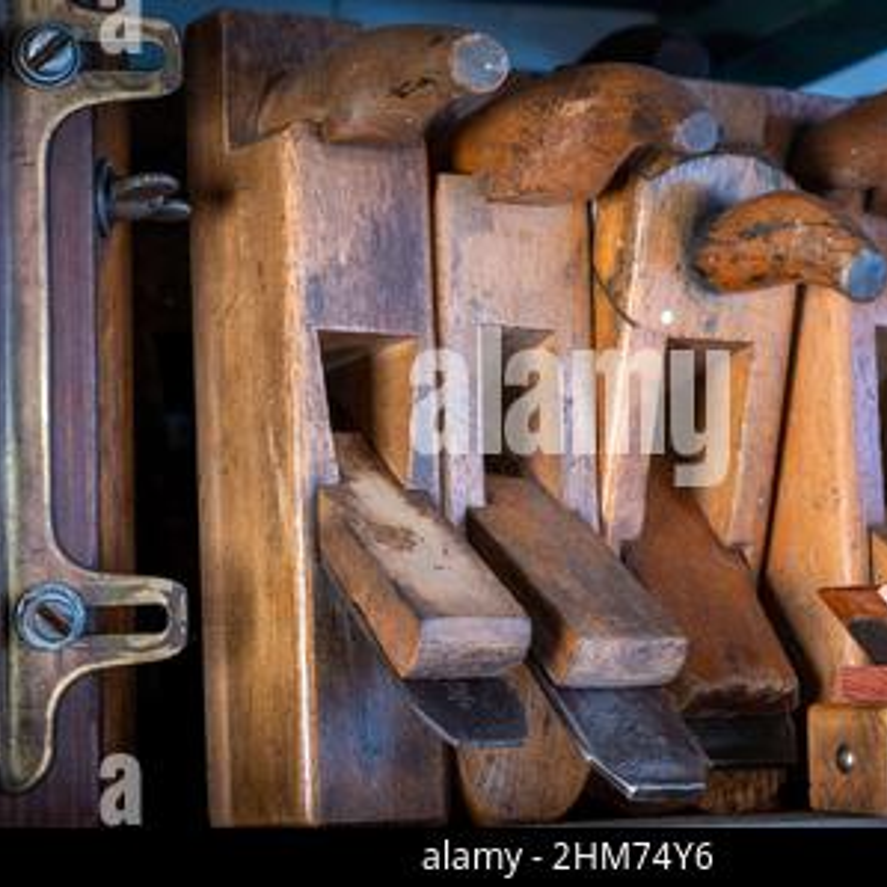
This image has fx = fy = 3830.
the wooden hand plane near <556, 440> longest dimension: 0.2 metres.
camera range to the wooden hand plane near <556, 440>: 1.2 metres.
